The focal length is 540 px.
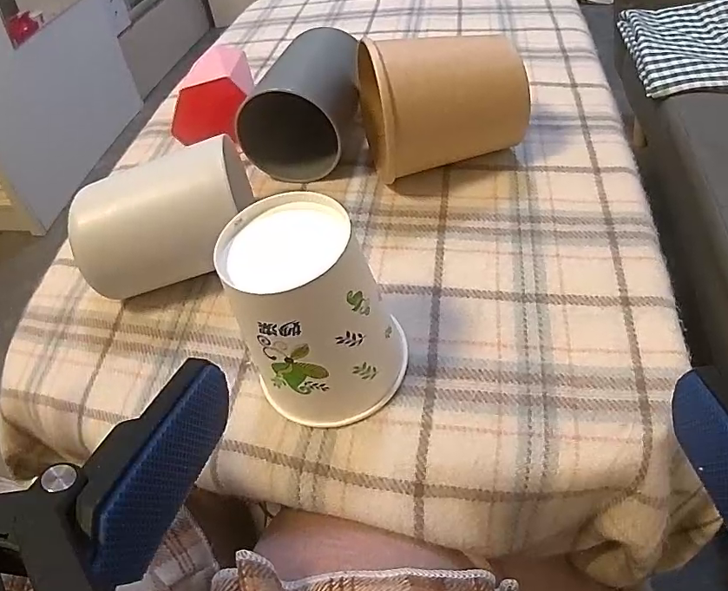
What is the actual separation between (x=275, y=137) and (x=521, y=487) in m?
0.270

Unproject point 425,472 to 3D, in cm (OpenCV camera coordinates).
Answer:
(2.3, 7.4, 21.2)

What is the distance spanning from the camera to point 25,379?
0.923 ft

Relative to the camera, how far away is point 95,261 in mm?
266

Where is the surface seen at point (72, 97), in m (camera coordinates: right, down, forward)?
(-0.856, -0.513, 1.291)

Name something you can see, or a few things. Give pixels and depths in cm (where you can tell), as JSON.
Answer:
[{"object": "white cup", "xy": [150, 228], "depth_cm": 26.3}, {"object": "pink faceted cup", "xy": [211, 102], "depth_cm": 35.0}, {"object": "printed paper cup", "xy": [315, 315], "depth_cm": 18.9}, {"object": "brown paper cup", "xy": [445, 107], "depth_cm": 27.3}, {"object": "grey cup", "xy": [302, 115]}, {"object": "plaid-covered table", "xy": [523, 289], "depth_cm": 25.8}]

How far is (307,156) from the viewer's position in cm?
36.0

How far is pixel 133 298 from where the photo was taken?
30.7cm

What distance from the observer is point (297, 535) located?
0.728 ft

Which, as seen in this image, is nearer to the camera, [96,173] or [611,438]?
[611,438]

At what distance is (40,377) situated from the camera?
0.280m

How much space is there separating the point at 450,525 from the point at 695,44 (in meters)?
0.871

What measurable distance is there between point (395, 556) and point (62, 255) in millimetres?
301

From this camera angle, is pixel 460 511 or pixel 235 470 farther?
pixel 235 470

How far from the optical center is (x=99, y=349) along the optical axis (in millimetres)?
287

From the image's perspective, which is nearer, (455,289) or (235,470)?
(235,470)

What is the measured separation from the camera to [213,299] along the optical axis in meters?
0.295

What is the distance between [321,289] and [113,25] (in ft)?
5.471
